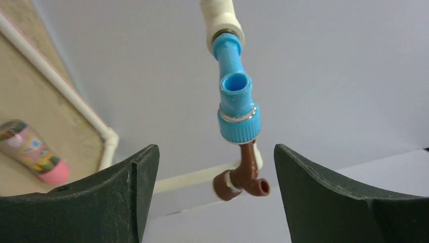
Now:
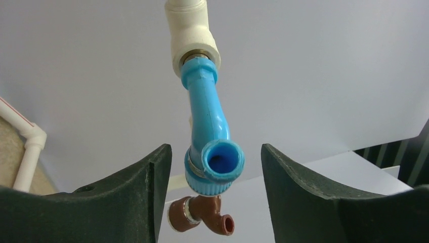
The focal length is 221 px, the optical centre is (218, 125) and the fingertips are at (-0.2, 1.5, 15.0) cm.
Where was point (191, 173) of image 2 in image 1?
[224, 121]
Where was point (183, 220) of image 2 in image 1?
[227, 189]
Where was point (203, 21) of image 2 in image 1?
[229, 9]
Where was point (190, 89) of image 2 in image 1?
[219, 58]
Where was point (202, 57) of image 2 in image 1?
[228, 33]
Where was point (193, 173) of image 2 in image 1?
[225, 121]
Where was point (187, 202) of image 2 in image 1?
[228, 175]
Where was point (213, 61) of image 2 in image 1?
[237, 36]
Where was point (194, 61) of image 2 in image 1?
[221, 36]
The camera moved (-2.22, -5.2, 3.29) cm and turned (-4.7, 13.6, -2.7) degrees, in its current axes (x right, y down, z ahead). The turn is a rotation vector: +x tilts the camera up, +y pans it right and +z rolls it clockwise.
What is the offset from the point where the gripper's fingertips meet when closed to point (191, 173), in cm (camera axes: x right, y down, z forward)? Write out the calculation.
Same point in image 1: (224, 121)
Lens distortion: small
Corrected for the turn = (224, 121) rotated by (4.7, -13.6, 2.7) degrees = (171, 101)
Parallax in y = 101 - 173 = -72 px
Pixels from centre = 101 - 125 = -24 px
Depth = (focal length * move down - pixels from centre * move ahead) / parallax = (221 * (-5.2) - (-24) * 3.29) / (-72) = (-1149.2 - (-78.96)) / (-72) = -1070.24 / (-72) = 14.9 cm
Right of the camera = (x - centre x) * depth / focal length = (191 - 218) * 14.9 / 221 = -1.8 cm
Down from the camera = (y - centre y) * depth / focal length = (173 - 125) * 14.9 / 221 = 3.2 cm
From the fingertips = (right, down, depth) - fingertips = (-1.8, 3.2, 14.9) - (-0.2, 1.5, 15.0) = (-1.6, 1.7, -0.1) cm
Is that point where the fingertips would close? maybe
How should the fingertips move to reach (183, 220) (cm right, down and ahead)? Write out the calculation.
Same point in image 1: (227, 189)
Lens distortion: small
Corrected for the turn = (227, 189) rotated by (4.7, -13.6, 2.7) degrees = (172, 170)
Parallax in y = 170 - 220 = -50 px
Pixels from centre = 170 - 125 = 45 px
Depth = (focal length * move down - pixels from centre * move ahead) / parallax = (221 * (-5.2) - 45 * 3.29) / (-50) = (-1149.2 - 148.05) / (-50) = -1297.25 / (-50) = 25.9 cm
Right of the camera = (x - centre x) * depth / focal length = (183 - 218) * 25.9 / 221 = -4.1 cm
Down from the camera = (y - centre y) * depth / focal length = (220 - 125) * 25.9 / 221 = 11.1 cm
From the fingertips = (right, down, depth) - fingertips = (-4.1, 11.1, 25.9) - (-0.2, 1.5, 15.0) = (-3.9, 9.6, 10.9) cm
Is that point where the fingertips would close? no
